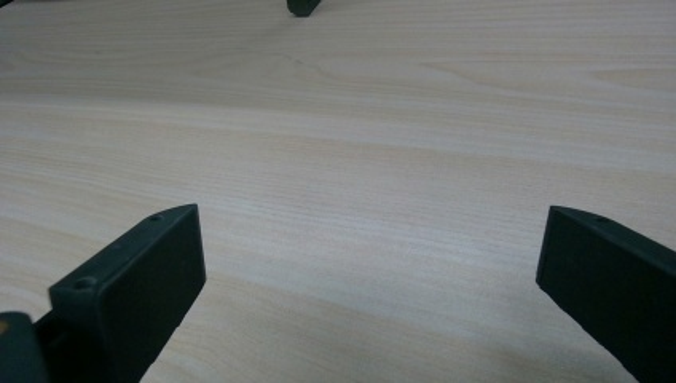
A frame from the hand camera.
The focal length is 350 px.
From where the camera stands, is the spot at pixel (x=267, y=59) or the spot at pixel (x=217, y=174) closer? The spot at pixel (x=217, y=174).
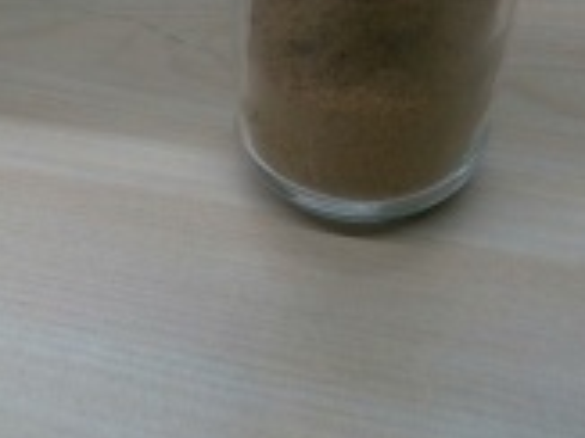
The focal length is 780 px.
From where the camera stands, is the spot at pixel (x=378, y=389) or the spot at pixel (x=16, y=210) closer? The spot at pixel (x=378, y=389).
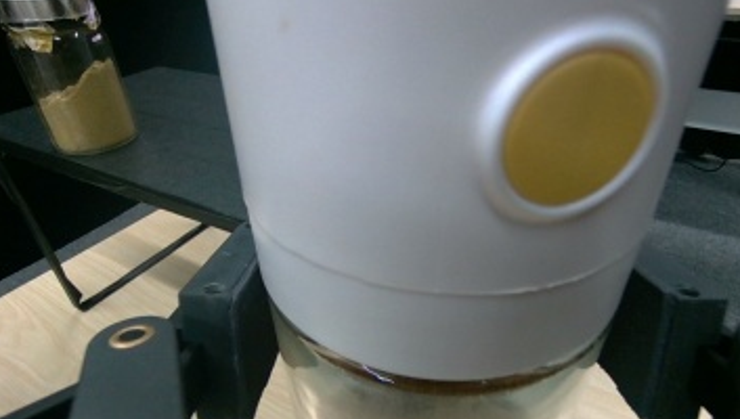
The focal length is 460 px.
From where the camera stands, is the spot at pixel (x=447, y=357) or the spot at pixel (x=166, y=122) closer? The spot at pixel (x=447, y=357).
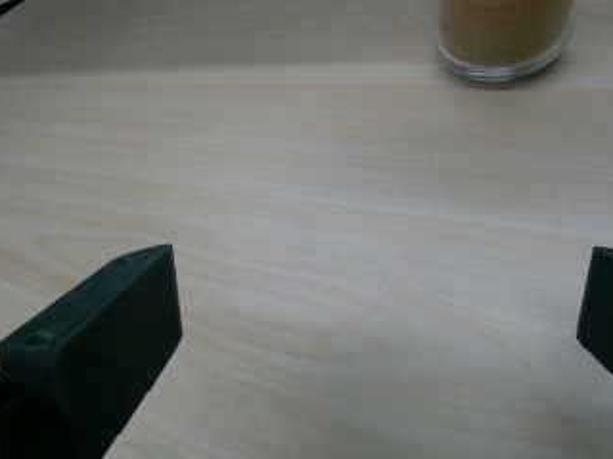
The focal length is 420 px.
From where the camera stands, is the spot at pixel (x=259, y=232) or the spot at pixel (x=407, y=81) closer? The spot at pixel (x=259, y=232).
